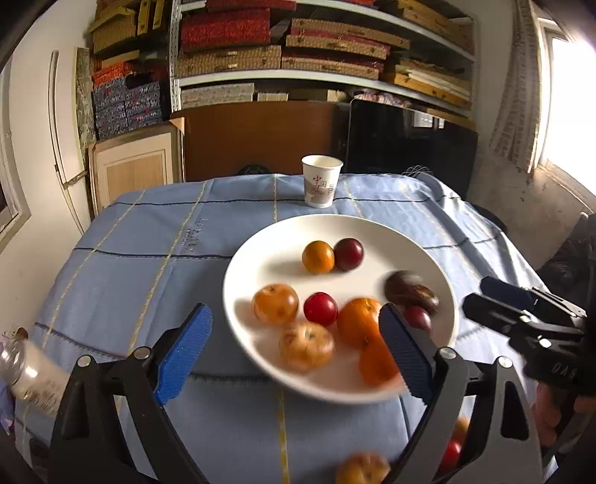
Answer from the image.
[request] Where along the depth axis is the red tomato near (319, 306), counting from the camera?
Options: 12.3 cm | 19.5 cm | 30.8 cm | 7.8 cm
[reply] 19.5 cm
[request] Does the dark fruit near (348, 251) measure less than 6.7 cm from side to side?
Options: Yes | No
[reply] Yes
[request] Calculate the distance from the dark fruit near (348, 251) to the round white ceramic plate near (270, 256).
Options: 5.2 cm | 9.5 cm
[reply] 9.5 cm
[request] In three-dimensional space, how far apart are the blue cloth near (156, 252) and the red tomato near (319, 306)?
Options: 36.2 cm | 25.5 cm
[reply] 25.5 cm
